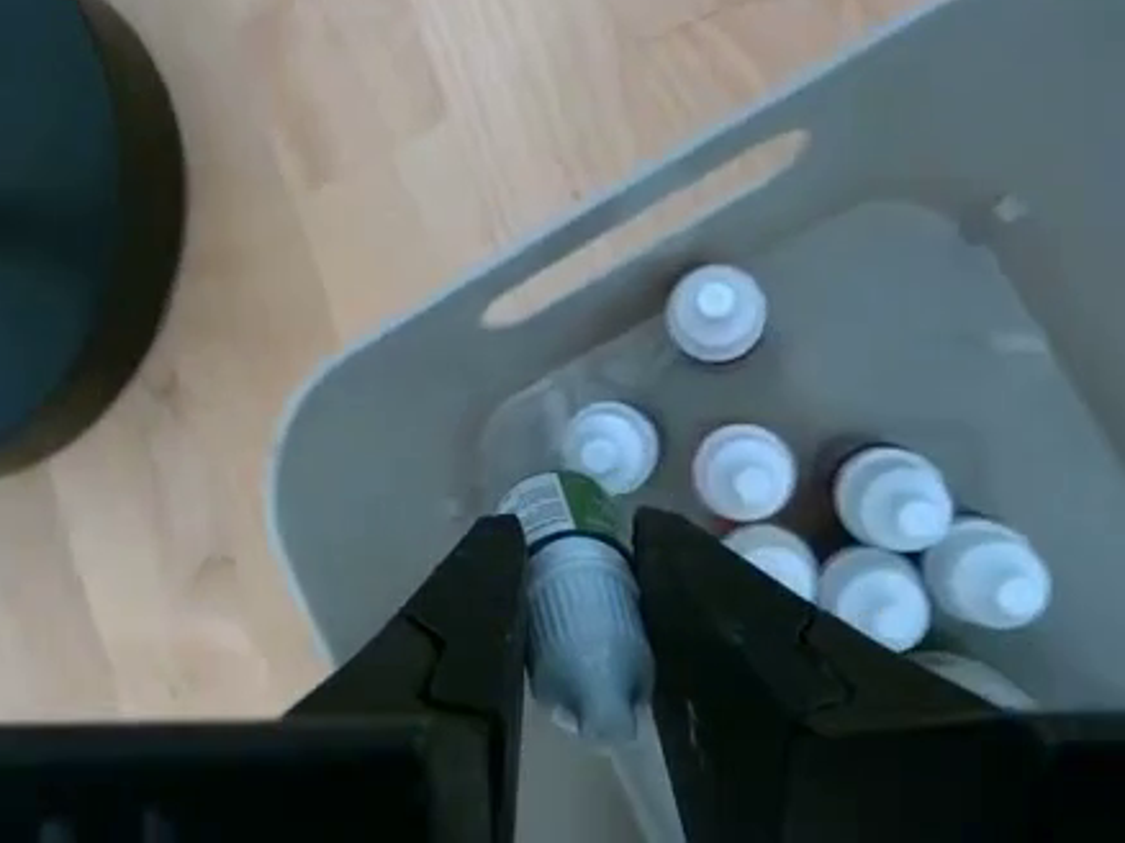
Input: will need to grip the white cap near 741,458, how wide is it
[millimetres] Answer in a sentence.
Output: It measures about 18 millimeters.
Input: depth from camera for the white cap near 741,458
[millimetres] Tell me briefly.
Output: Depth: 145 millimeters.
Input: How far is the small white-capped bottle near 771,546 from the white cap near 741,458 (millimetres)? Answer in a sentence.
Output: My estimate is 16 millimeters.
